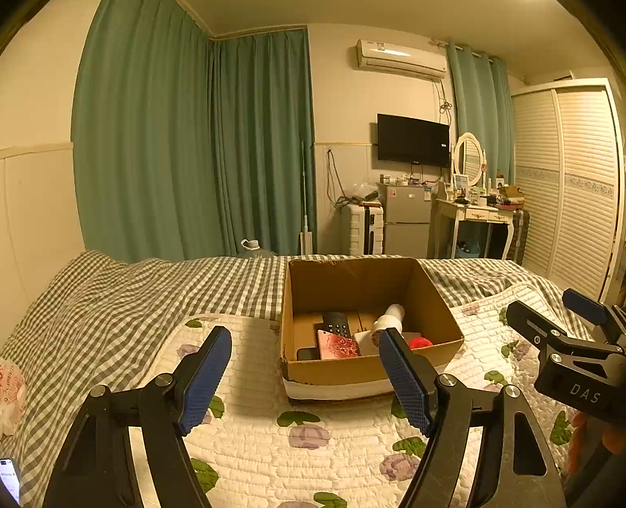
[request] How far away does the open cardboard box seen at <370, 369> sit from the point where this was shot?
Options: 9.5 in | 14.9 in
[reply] 9.5 in
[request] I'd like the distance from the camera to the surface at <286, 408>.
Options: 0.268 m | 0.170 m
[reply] 0.268 m
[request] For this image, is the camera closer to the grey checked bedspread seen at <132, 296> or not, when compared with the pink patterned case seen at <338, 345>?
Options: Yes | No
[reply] No
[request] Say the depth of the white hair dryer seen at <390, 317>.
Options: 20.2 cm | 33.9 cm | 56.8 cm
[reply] 33.9 cm
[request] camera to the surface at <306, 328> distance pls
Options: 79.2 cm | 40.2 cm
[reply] 40.2 cm
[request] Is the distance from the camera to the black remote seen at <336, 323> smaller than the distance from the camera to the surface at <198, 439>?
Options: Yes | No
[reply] No
